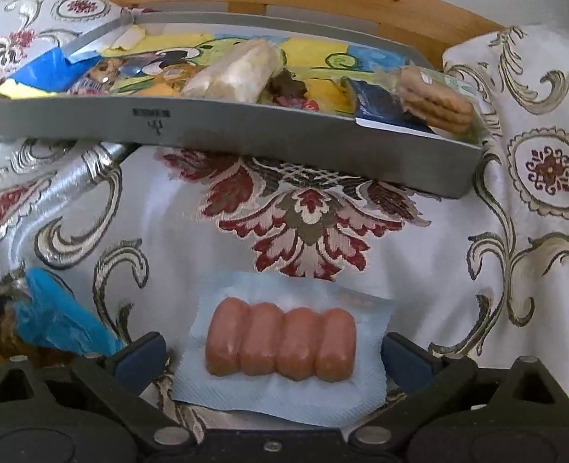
Order the grey tray at pixel (293, 144) and the sausage pack at pixel (281, 342) by distance to the camera: which is closest?
(a) the sausage pack (b) the grey tray
a

Which has the larger depth value, the bedspread at pixel (476, 305) or point (519, 461)?
(a) point (519, 461) (b) the bedspread at pixel (476, 305)
b

Based on this photo, what's the distance between the sausage pack at pixel (281, 342) and the bedspread at pixel (476, 305)?
(a) 9.2 cm (b) 13.8 cm
a

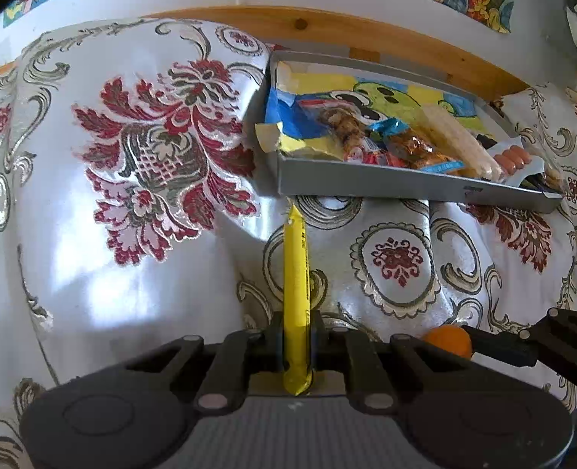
Order the wooden rail at pixel (331, 24) and the shiny patterned cloth at pixel (114, 282) by distance to the camera: which is closest?
(a) the wooden rail (b) the shiny patterned cloth
b

Which has the larger depth value, the orange at pixel (449, 339) or point (257, 42)?
(a) the orange at pixel (449, 339) (b) point (257, 42)
b

Based on this photo, what's the distance between the orange at pixel (449, 339) and the wooden rail at pixel (331, 24)?
(a) 144.2 cm (b) 77.7 cm (c) 41.9 cm (d) 267.5 cm
c

